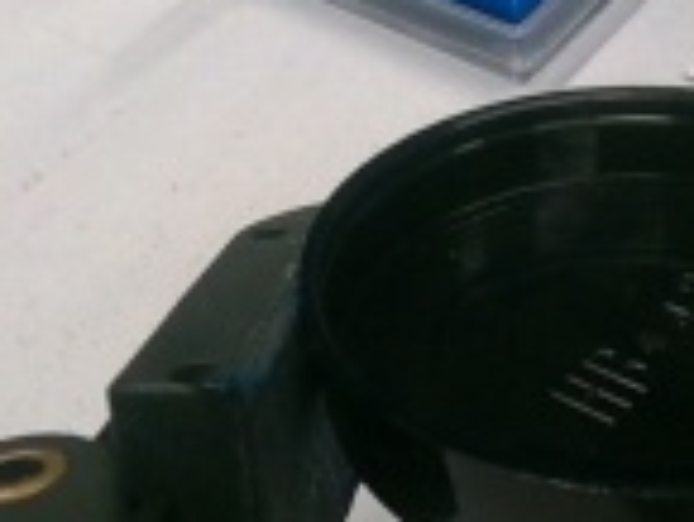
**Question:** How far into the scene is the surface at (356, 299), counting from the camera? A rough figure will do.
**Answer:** About 104 mm

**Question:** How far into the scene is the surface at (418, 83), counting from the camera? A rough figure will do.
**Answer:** About 229 mm

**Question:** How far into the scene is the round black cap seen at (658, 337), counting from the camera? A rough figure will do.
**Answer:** About 104 mm

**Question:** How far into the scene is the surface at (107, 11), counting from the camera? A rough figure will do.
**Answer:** About 270 mm

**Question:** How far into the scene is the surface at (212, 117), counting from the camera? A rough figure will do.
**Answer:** About 237 mm

